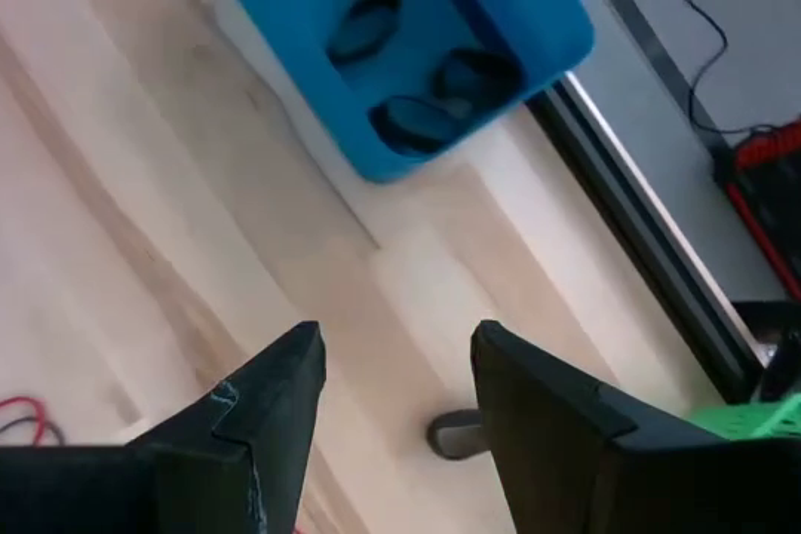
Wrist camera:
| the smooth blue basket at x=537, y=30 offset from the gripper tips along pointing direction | 18 cm |
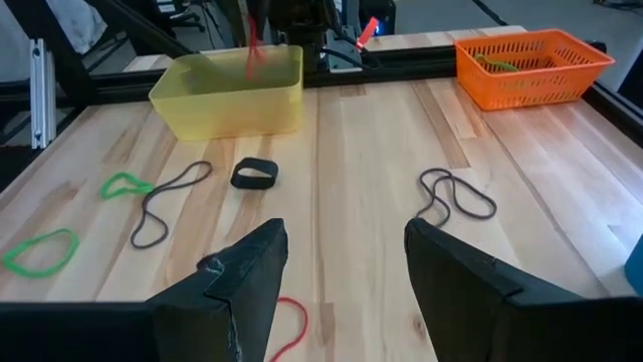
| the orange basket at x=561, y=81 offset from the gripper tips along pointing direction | 31 cm |
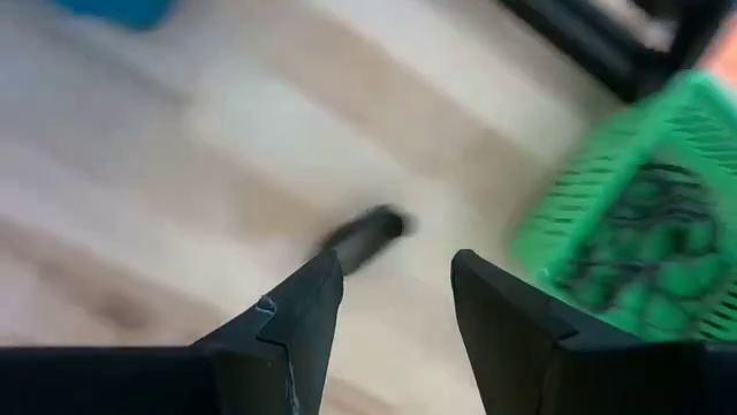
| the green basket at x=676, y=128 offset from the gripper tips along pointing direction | 8 cm |
